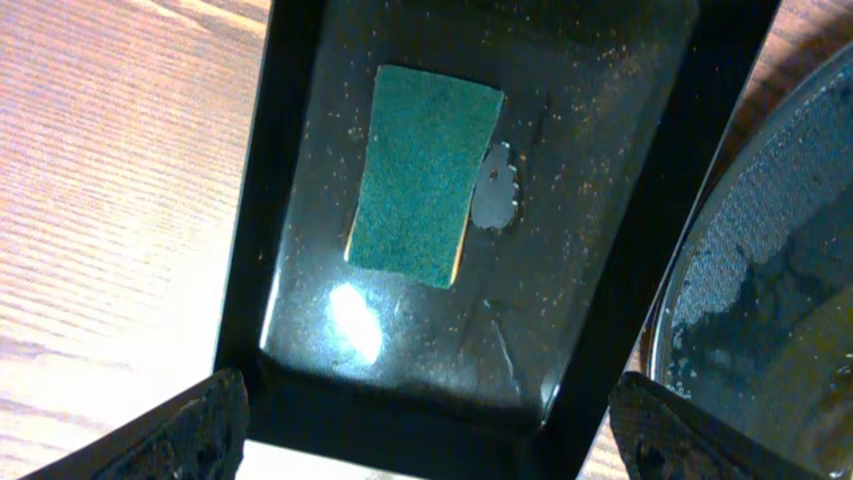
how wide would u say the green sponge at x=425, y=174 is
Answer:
approximately 1.8 inches
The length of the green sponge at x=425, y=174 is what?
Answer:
approximately 3.5 inches
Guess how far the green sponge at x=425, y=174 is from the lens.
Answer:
approximately 7.5 inches
